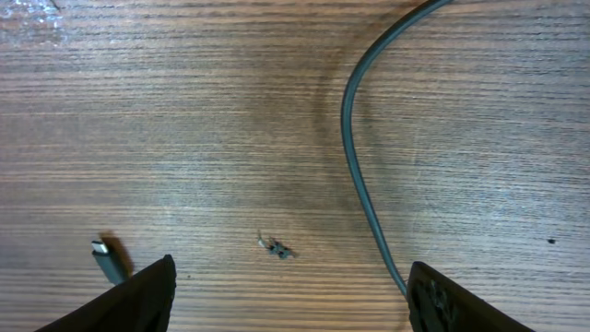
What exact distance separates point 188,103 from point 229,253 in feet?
0.269

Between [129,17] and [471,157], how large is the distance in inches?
5.67

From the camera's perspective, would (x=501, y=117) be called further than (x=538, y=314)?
No

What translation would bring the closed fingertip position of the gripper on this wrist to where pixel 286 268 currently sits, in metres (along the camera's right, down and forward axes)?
(-0.003, 0.022, 0.068)

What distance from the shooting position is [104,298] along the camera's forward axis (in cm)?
6.6

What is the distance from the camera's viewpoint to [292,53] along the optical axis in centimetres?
10.9

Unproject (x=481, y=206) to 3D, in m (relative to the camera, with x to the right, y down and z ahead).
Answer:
(0.088, 0.019, 0.137)

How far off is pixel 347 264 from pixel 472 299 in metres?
0.095

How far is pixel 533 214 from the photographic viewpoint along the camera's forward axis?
138 millimetres

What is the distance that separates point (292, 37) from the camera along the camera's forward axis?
0.350 feet

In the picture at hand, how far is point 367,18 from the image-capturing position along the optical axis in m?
0.103

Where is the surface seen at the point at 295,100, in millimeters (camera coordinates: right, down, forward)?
(1, -25, 118)

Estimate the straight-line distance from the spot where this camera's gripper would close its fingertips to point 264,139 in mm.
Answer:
57

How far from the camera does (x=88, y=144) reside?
131mm

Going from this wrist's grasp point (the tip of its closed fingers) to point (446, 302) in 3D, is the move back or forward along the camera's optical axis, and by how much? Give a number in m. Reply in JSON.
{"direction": "back", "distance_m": 0.023}

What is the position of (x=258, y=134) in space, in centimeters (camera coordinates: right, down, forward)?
(-1.4, -1.3, 12.5)

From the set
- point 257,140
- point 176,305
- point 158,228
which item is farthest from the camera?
point 176,305

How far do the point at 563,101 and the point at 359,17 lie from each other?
85 millimetres

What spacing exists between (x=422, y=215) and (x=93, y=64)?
0.154 meters

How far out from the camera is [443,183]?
132mm

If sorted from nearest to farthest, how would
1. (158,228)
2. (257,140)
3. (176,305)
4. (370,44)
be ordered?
(370,44) → (257,140) → (158,228) → (176,305)

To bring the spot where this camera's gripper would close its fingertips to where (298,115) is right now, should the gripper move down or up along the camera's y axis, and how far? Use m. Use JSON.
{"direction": "up", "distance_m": 0.055}

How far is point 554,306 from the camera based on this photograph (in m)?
0.168

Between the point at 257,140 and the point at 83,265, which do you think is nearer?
the point at 257,140

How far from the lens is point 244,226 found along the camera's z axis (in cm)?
15.0

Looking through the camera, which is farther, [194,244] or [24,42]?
[194,244]

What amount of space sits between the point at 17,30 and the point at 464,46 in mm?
163
